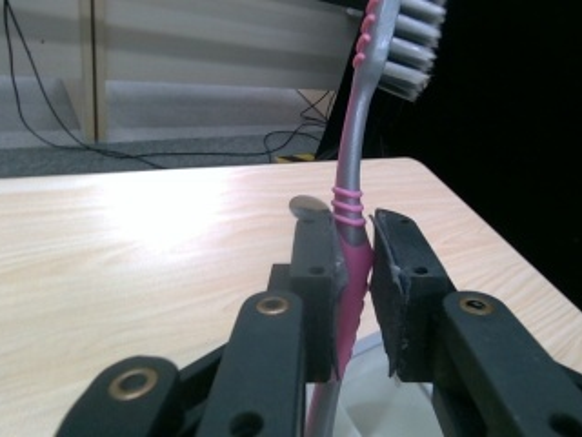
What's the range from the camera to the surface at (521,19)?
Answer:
78.7 cm.
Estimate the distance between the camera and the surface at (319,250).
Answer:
8.4 cm.
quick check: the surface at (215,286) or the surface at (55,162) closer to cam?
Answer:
The surface at (215,286).
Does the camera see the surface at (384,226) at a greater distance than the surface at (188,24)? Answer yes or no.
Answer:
No.
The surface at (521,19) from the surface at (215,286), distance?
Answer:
85.3 cm.
